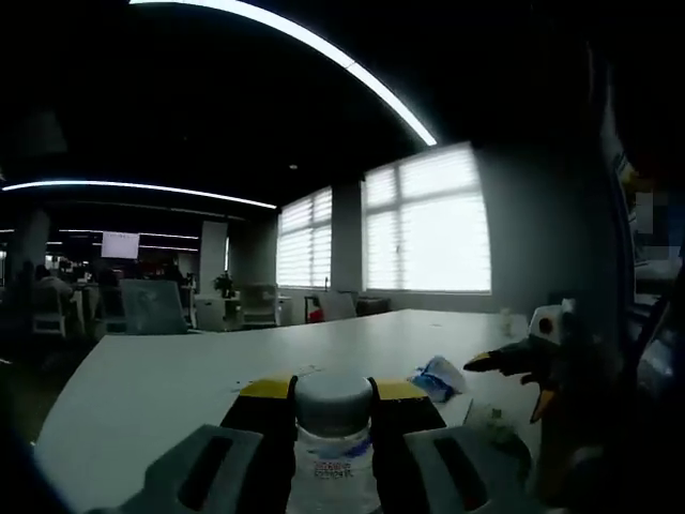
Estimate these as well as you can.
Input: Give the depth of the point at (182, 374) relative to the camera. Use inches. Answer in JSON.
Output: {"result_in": 17.3}
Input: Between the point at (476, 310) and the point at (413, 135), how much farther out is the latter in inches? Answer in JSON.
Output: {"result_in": 18.3}
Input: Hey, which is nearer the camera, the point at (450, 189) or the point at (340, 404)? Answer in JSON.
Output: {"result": "point at (340, 404)"}
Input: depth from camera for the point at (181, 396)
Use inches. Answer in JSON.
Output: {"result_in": 13.2}
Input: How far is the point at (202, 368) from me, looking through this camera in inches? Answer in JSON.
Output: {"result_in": 19.9}
